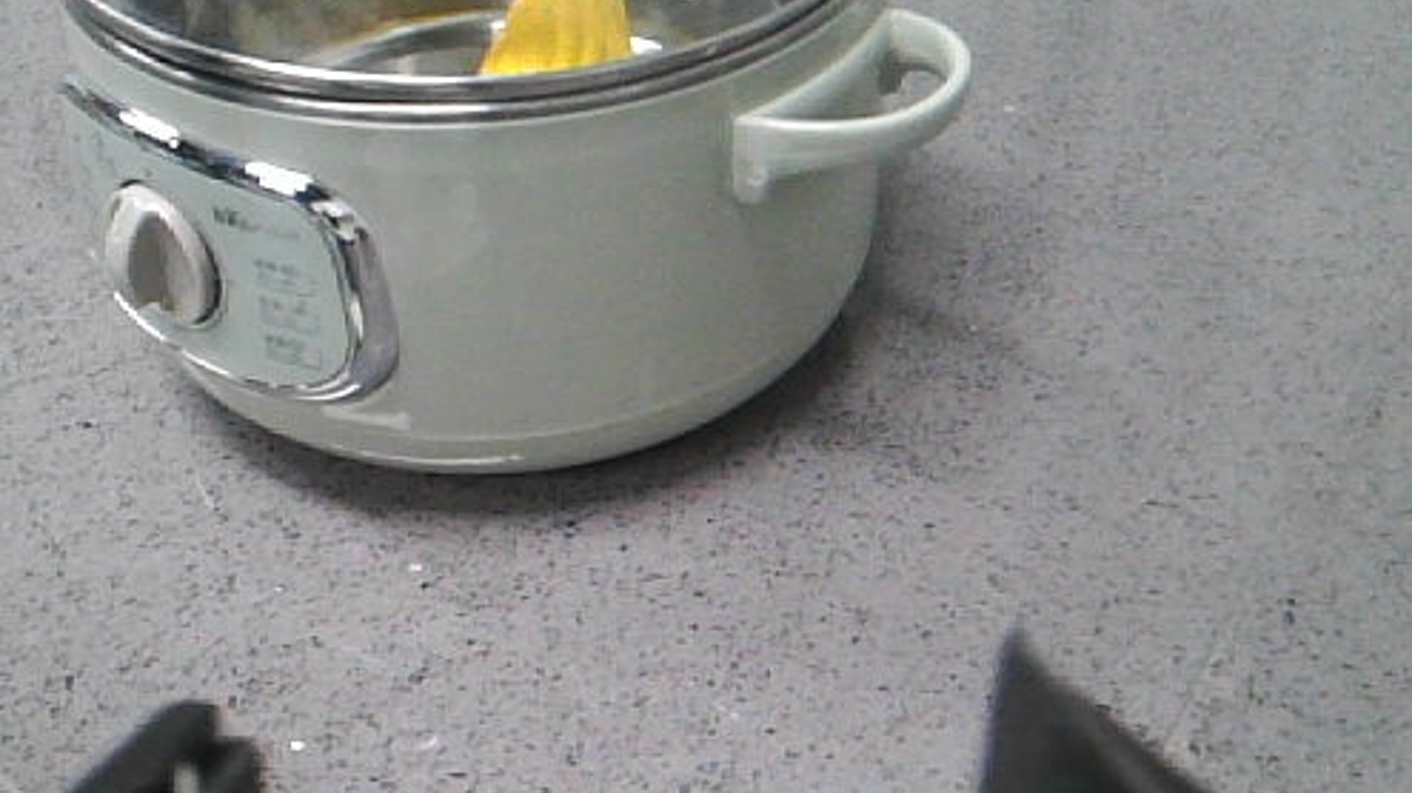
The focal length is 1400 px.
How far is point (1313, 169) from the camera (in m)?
0.533
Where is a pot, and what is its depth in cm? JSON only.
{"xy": [457, 269], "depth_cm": 34.7}
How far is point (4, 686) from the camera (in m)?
0.373
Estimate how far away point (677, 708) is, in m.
0.361
